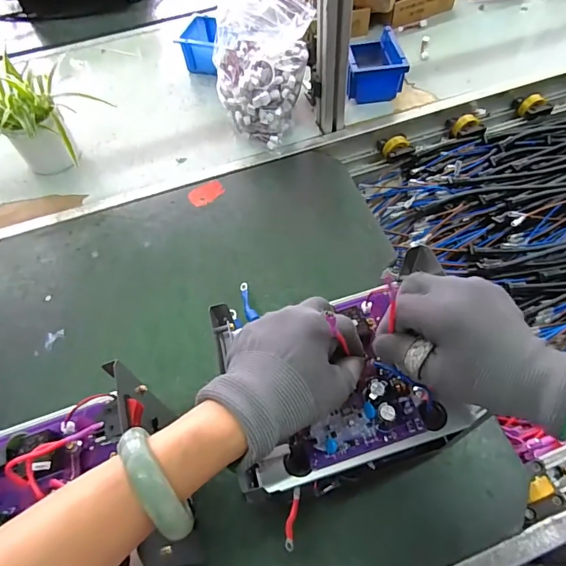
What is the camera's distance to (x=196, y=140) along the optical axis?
30.79 inches

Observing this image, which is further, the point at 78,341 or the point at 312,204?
the point at 312,204

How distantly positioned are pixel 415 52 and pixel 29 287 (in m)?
0.829

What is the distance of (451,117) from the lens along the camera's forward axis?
80.3 cm

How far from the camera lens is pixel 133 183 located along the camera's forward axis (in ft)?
2.398

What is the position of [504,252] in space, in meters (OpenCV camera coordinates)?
(0.342, -0.049, 0.664)

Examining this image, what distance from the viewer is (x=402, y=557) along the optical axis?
0.441 m

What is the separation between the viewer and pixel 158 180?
0.731 metres

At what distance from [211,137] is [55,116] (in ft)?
0.835

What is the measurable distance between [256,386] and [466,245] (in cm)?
49.7

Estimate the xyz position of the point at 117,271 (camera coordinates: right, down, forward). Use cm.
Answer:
(-24.3, -1.9, 64.0)

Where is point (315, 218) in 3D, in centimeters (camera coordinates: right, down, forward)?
(5.0, -10.0, 65.2)

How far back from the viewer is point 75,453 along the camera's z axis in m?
0.375

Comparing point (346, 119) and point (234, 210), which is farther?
point (346, 119)

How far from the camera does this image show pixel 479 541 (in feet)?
1.433

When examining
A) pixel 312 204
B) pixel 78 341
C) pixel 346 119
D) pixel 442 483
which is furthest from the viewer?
pixel 346 119

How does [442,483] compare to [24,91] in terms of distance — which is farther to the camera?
[24,91]

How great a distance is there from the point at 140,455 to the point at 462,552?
1.153 feet

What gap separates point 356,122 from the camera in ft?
2.500

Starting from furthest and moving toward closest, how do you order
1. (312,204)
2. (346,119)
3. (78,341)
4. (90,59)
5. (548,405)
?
1. (90,59)
2. (346,119)
3. (312,204)
4. (78,341)
5. (548,405)

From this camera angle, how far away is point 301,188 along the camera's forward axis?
68.8 cm

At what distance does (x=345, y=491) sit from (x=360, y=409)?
15.3cm

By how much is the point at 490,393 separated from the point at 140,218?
0.569 meters
